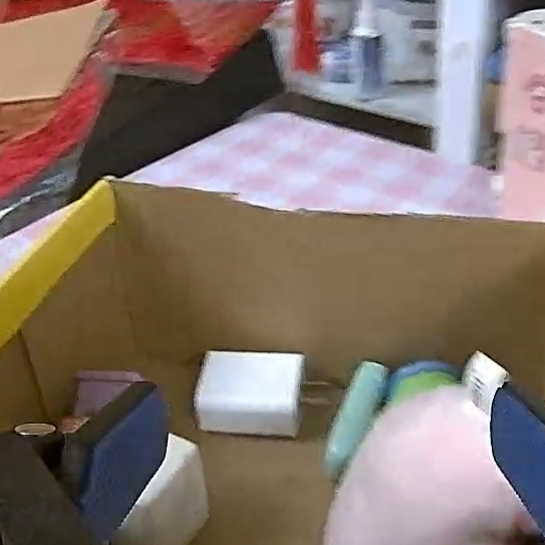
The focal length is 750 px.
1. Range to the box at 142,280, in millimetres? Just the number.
390
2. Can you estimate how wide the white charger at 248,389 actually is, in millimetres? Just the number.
52
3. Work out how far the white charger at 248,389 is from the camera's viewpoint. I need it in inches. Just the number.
14.3
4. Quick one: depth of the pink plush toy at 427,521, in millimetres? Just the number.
233
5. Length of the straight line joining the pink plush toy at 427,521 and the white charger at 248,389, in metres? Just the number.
0.150
